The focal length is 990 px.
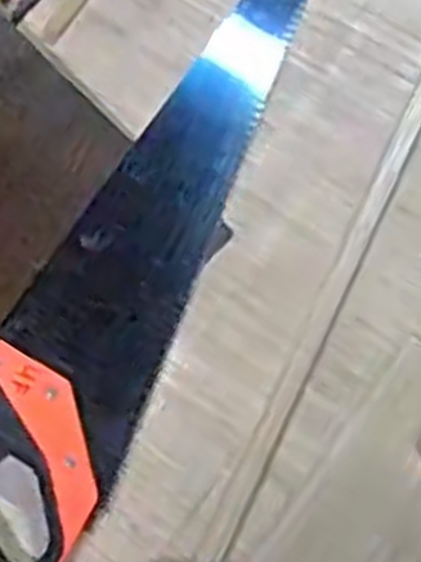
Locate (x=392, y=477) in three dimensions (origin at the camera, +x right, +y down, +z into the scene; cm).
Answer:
(10.3, 11.2, 58.9)

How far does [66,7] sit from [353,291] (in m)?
0.301

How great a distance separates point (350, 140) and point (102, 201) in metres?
0.181

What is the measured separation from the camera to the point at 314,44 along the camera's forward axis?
73.1 cm

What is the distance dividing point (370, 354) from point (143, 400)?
0.143 m

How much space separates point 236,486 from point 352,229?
19.0 cm

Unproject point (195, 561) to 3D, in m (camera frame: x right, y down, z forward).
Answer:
(-0.009, 0.158, 0.573)

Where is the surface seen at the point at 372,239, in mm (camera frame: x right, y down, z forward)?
(106, -28, 668)

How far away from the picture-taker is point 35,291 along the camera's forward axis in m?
0.619

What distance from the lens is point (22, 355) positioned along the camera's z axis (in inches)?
23.28

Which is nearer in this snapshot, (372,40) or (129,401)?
(129,401)

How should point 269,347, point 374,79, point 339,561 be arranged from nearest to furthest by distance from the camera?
point 339,561 → point 269,347 → point 374,79

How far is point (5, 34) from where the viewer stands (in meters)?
0.659

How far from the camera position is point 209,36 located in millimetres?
728

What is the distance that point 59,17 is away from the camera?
725 mm

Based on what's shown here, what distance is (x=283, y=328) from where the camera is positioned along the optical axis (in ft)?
2.091

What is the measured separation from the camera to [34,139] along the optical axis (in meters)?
0.655

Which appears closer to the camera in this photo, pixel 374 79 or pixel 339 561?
pixel 339 561

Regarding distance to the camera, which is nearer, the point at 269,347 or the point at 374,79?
the point at 269,347

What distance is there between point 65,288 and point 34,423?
0.293ft

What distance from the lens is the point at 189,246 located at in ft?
2.151

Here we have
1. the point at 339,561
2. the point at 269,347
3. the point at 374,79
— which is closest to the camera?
the point at 339,561

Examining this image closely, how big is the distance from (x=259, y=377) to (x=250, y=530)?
9.3 centimetres
